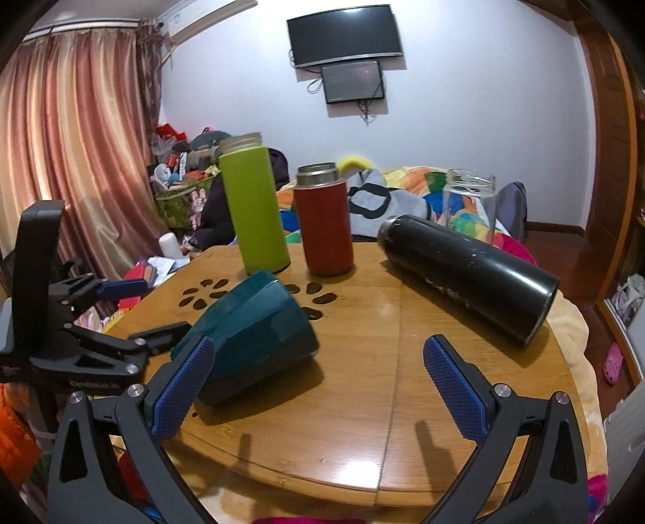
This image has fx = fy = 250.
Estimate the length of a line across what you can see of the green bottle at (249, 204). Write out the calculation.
Physical span ≈ 6.0 cm
Edge pixels: (229, 209), (276, 199)
Span in the image = √((276 − 229)² + (209 − 199)²) = 48 px
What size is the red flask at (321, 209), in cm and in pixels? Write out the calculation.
Physical span ≈ 12.9 cm
Edge pixels: (316, 164), (330, 276)
Span in the image = √((330 − 316)² + (276 − 164)²) = 113 px
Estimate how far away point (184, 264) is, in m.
0.86
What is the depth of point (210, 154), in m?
1.67
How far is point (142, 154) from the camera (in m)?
1.56
